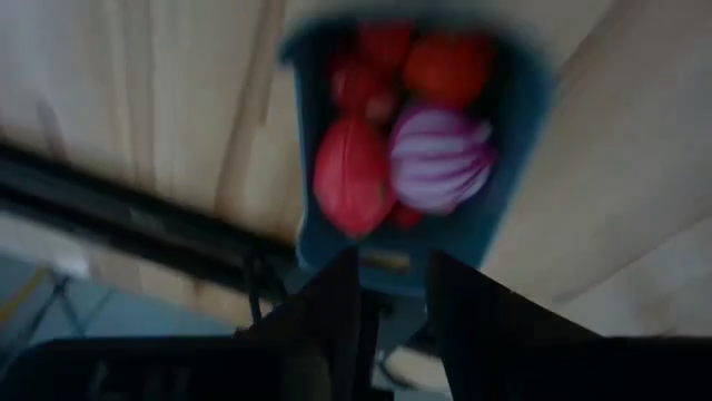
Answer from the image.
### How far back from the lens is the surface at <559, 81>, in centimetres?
Around 18.3 centimetres.

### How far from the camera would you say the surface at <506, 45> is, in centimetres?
About 16.8 centimetres.

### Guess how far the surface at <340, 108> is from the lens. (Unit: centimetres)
Depth: 19.0 centimetres.

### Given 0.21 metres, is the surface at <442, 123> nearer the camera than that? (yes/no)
yes

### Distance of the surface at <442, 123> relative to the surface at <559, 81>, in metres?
Around 0.074 metres, point to point.

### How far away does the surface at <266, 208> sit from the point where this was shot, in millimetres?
I'd estimate 282 millimetres.

